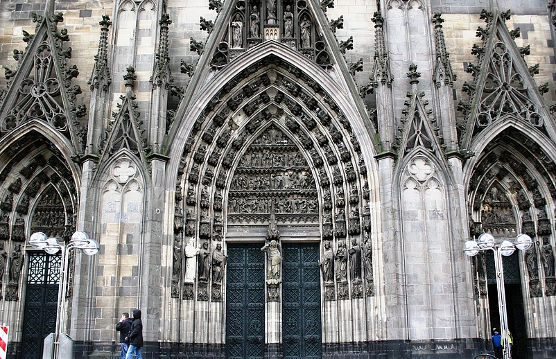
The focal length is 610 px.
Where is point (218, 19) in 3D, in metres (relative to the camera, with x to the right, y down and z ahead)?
(-1.81, -4.89, 18.55)

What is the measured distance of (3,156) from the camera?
1815cm

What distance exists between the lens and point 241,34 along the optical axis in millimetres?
18931

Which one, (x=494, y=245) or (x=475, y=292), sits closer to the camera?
(x=494, y=245)

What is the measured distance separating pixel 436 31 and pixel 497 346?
30.4 ft

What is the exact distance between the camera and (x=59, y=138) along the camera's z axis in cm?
1770

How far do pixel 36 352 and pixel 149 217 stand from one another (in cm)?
557

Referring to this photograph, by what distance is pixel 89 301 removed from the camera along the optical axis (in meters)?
15.8

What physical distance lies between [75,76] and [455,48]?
11947 mm

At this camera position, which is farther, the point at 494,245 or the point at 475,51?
the point at 475,51

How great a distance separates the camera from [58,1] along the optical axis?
20.0 metres

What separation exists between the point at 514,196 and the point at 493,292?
3.03m

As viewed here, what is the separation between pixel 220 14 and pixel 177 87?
272 centimetres

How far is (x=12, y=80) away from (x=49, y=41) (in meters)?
1.65

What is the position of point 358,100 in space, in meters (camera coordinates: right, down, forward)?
(2.35, -2.33, 17.82)

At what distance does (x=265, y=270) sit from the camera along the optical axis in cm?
1835

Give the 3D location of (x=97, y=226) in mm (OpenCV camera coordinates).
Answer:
(-4828, 1269, 16367)

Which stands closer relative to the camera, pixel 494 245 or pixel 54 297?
pixel 494 245

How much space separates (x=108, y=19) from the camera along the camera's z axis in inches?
724

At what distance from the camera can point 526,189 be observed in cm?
1869

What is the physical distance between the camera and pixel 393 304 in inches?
621
